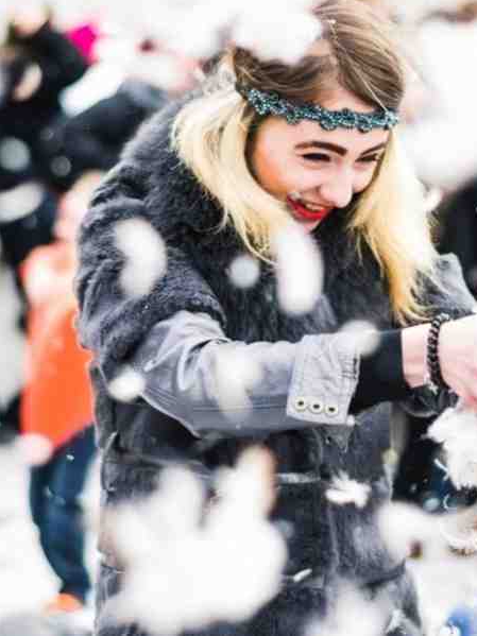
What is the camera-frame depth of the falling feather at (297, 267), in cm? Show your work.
Opposite edges: (292, 221), (301, 314)
Physical size parallel to the image plane ≈ 13.3 cm
Size in the image = √((301 − 292)² + (314 − 221)²) = 93 px
Focal length ≈ 3660 px
Distance from the camera = focal length × physical size ÷ size in the image = 3660 × 13.3 ÷ 93 = 523.4 cm
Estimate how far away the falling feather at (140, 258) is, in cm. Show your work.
Opposite edges: (133, 218), (143, 297)
Physical size parallel to the image plane ≈ 10.7 cm
Size in the image = √((143 − 133)² + (297 − 218)²) = 80 px
Distance from the camera = focal length × physical size ÷ size in the image = 3660 × 10.7 ÷ 80 = 489.5 cm
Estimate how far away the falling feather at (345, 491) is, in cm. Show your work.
Opposite edges: (325, 483), (367, 505)
Physical size parallel to the image plane ≈ 6.6 cm
Size in the image = √((367 − 325)² + (505 − 483)²) = 47 px
Distance from the camera = focal length × physical size ÷ size in the image = 3660 × 6.6 ÷ 47 = 514.0 cm
